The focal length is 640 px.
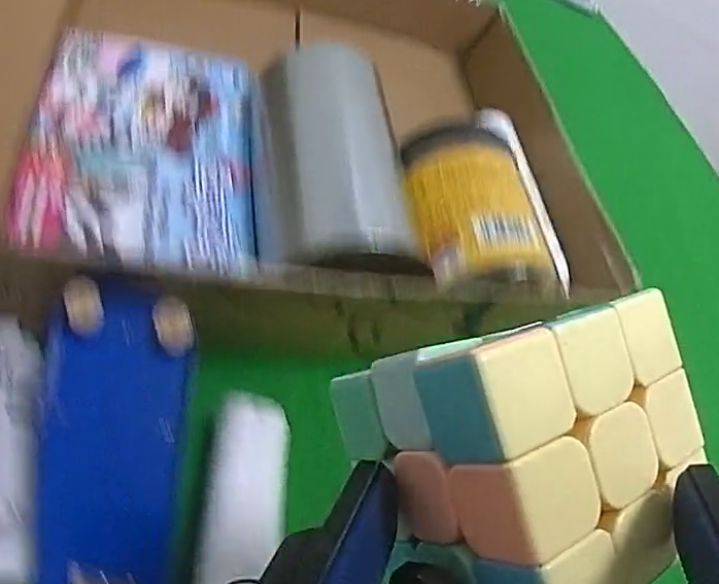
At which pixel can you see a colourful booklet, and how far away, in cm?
(138, 151), 31.4 cm

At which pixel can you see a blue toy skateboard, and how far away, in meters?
(117, 450), 0.227 meters

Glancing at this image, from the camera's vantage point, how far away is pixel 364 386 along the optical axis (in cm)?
13.0

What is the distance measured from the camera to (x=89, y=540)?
0.211 meters

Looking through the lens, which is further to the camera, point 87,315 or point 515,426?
point 87,315

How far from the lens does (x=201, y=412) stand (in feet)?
0.949

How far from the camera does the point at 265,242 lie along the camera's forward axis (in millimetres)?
313

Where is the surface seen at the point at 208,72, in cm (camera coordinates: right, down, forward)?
(-9.9, -13.2, 36.8)

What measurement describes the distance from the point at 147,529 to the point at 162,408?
4.7cm

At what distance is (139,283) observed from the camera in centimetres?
25.1

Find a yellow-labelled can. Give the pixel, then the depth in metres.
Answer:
(478,203), 0.331 metres

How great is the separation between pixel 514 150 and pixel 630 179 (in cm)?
32.0

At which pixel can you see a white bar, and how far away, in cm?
(246, 481), 25.1 cm

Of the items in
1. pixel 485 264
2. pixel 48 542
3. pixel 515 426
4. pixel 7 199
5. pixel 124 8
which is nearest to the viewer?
pixel 515 426

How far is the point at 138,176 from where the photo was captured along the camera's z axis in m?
0.308

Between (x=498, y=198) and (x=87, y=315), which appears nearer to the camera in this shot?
(x=87, y=315)

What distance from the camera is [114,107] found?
0.321 meters

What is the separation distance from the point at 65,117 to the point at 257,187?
0.375 feet

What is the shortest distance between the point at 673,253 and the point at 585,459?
1.785ft

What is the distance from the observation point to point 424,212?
34.0 centimetres

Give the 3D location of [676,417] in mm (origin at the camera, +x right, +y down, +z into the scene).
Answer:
(62, 26, 113)

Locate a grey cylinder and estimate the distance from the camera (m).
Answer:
(334, 151), 0.316 m

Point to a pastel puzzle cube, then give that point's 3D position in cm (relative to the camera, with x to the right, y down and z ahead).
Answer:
(581, 419), at (3.8, 2.3, 10.4)
